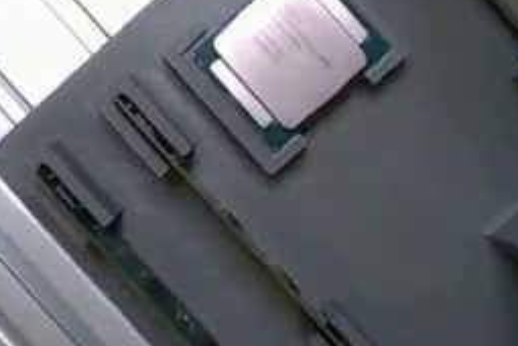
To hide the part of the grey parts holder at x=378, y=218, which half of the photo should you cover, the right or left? Right.
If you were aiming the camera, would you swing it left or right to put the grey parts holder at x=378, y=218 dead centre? Right.
